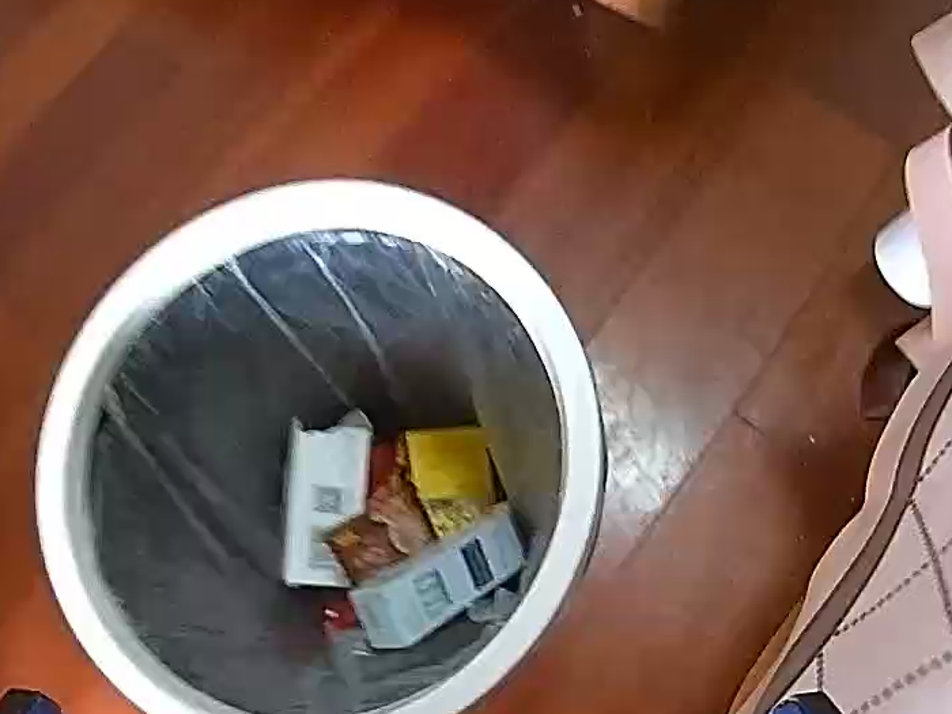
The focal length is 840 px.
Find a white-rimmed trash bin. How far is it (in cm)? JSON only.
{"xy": [93, 352], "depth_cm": 37.6}
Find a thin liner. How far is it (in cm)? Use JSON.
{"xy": [201, 380], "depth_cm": 44.6}
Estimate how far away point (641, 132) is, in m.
0.661
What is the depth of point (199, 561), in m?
0.457
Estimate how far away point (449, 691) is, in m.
0.310
